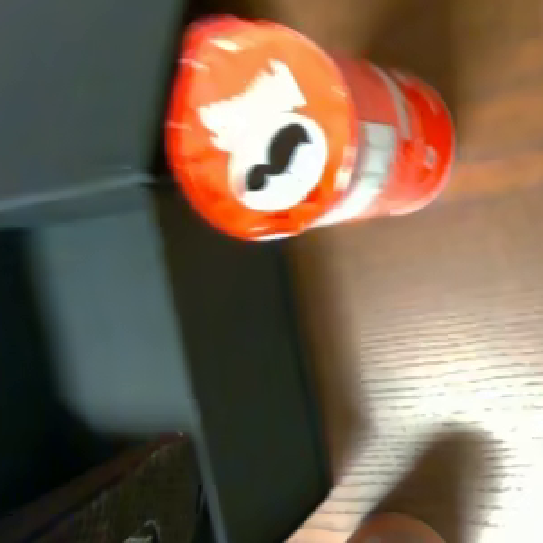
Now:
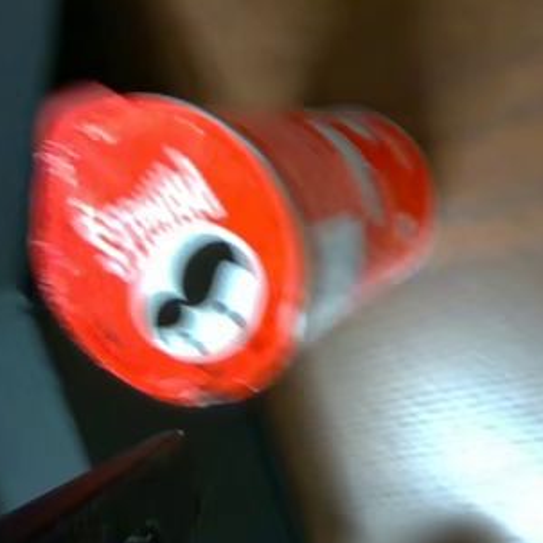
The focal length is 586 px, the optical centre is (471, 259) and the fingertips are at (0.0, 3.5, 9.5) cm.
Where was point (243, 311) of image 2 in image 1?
[309, 176]
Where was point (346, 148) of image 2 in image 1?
[390, 82]
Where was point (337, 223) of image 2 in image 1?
[380, 127]
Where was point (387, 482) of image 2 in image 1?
[395, 387]
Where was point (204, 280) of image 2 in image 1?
[284, 157]
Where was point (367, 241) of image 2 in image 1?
[399, 152]
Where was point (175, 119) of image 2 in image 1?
[281, 37]
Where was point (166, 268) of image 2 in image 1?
[259, 145]
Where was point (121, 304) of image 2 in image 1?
[225, 171]
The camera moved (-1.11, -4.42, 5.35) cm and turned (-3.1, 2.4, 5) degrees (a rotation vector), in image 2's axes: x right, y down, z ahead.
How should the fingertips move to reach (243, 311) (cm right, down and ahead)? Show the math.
In image 1: (309, 176)
Lens distortion: small
Without the rotation = (309, 176) rotated by (3.1, -2.4, -5) degrees = (273, 158)
Parallax in y = 158 − 311 = -153 px
Pixels from centre = 158 − 259 = -101 px
Depth = (focal length × move down − pixels from centre × move ahead) / parallax = (586 × (-4.42) − (-101) × 5.35) / (-153) = (-2590.12 − (-540.35)) / (-153) = -2049.77 / (-153) = 13.4 cm
Right of the camera = (x − centre x) × depth / focal length = (243 − 471) × 13.4 / 586 = -5.2 cm
Down from the camera = (y − centre y) × depth / focal length = (311 − 259) × 13.4 / 586 = 1.2 cm
Offset = (right, down, depth) − fingertips = (-5.2, 1.2, 13.4) − (0.0, 3.5, 9.5) = (-5.2, -2.3, 3.9) cm
Would closing now pinch that exact spot? no
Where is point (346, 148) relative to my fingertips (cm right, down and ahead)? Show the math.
In image 1: (390, 82)
Lens distortion: small
Without the rotation = (390, 82) rotated by (3.1, -2.4, -5) degrees = (346, 54)
Parallax in y = 54 − 148 = -94 px
Pixels from centre = 54 − 259 = -205 px
Depth = (focal length × move down − pixels from centre × move ahead) / parallax = (586 × (-4.42) − (-205) × 5.35) / (-94) = (-2590.12 − (-1096.75)) / (-94) = -1493.37 / (-94) = 15.9 cm
Right of the camera = (x − centre x) × depth / focal length = (346 − 471) × 15.9 / 586 = -3.4 cm
Down from the camera = (y − centre y) × depth / focal length = (148 − 259) × 15.9 / 586 = -3.0 cm
Offset = (right, down, depth) − fingertips = (-3.4, -3.0, 15.9) − (0.0, 3.5, 9.5) = (-3.4, -6.5, 6.4) cm
Would closing now pinch that exact spot? no
